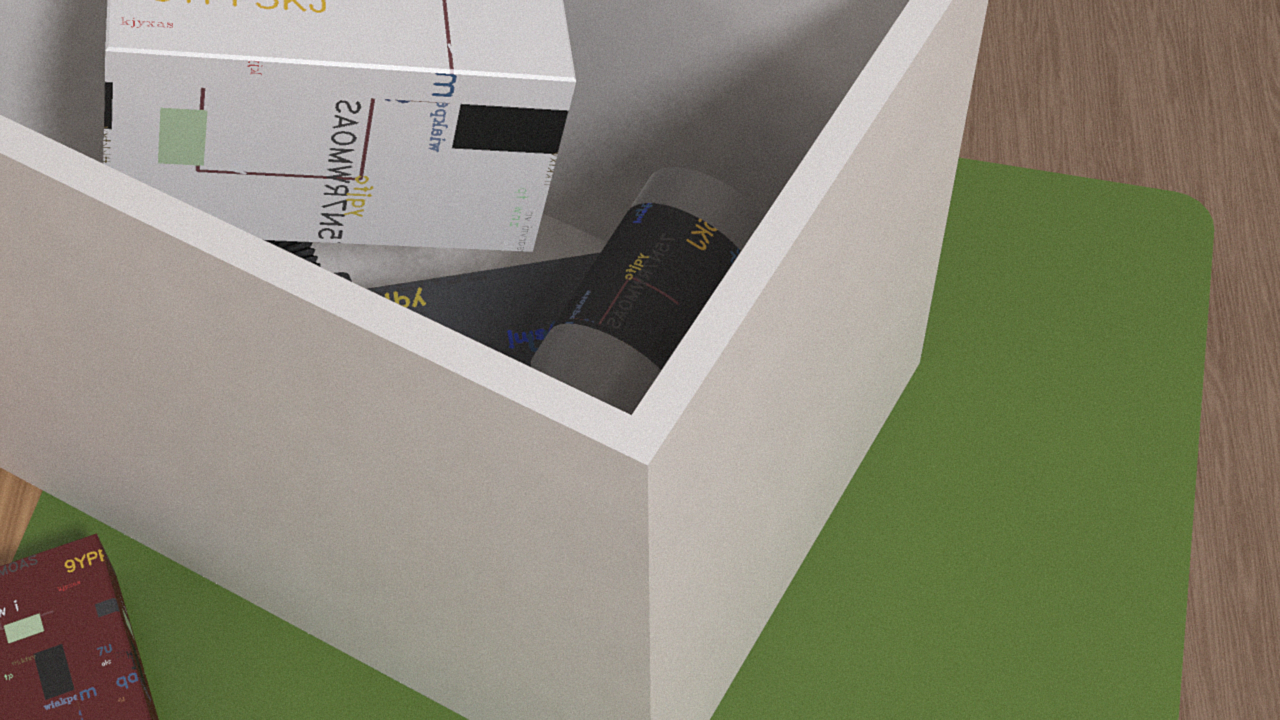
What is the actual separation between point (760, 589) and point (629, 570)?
0.475 ft

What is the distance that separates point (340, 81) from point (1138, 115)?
5.061 ft

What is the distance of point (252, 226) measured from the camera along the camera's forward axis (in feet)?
2.013

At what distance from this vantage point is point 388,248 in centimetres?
77.5

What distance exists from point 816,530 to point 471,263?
0.562 ft

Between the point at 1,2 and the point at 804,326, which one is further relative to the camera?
the point at 1,2

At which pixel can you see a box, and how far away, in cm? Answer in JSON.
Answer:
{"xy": [344, 114], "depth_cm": 58.2}

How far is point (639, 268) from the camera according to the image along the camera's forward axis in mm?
616

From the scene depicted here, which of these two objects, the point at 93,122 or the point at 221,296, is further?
the point at 93,122

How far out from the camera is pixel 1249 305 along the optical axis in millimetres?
1869

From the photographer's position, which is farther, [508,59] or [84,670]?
[84,670]

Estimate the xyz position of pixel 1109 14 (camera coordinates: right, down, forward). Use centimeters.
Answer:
(47.7, -35.1, 207.0)

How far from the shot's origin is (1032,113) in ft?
6.557

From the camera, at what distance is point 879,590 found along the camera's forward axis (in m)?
0.696

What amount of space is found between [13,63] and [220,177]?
0.125 m

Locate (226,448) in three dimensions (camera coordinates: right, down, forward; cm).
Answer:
(-12.1, 2.6, 59.8)

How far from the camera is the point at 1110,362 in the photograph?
74.7cm

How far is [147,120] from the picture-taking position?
0.574 meters
